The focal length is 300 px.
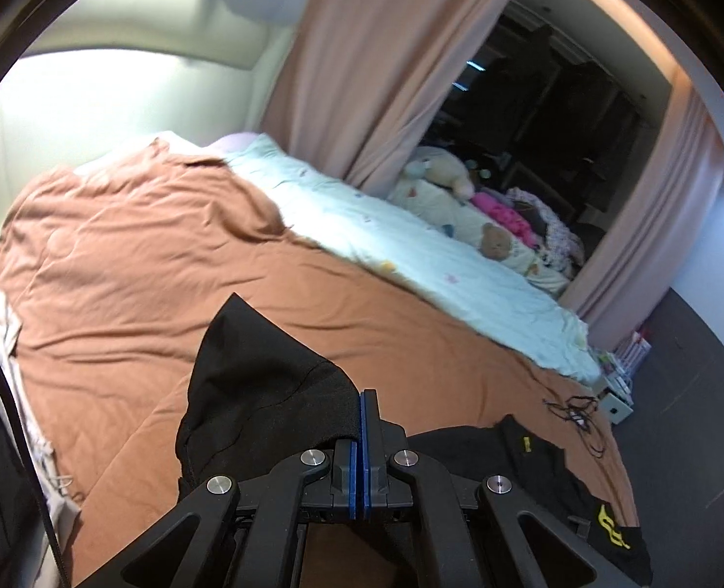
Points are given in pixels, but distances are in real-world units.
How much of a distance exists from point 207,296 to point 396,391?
37.7 cm

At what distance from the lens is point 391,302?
29.01 inches

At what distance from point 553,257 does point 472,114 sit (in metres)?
0.95

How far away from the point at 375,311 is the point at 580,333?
997 mm

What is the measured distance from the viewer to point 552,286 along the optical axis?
1422 mm

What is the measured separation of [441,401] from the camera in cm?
54.5

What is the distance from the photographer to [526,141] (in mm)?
1654

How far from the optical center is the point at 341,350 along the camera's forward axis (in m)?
0.54

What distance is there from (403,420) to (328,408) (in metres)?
0.41

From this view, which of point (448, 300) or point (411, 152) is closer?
point (448, 300)

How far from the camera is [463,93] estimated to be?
1.42 metres

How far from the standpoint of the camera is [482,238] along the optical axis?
139.3 centimetres

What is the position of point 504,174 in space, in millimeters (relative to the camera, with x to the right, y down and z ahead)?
(990, -849, 1814)

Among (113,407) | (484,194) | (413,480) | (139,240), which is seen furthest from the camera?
(484,194)

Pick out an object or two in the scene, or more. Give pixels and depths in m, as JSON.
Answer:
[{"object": "curtain", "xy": [364, 79], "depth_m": 1.034}, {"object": "pale quilt", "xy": [403, 235], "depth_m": 1.004}, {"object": "bed", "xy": [125, 255], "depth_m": 0.349}, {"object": "brown sheet", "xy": [169, 284], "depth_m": 0.408}]

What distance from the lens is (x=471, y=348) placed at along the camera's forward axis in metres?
0.74

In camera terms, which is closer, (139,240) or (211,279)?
(139,240)

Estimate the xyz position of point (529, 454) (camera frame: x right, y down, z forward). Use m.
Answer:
(0.368, 0.338, 0.505)
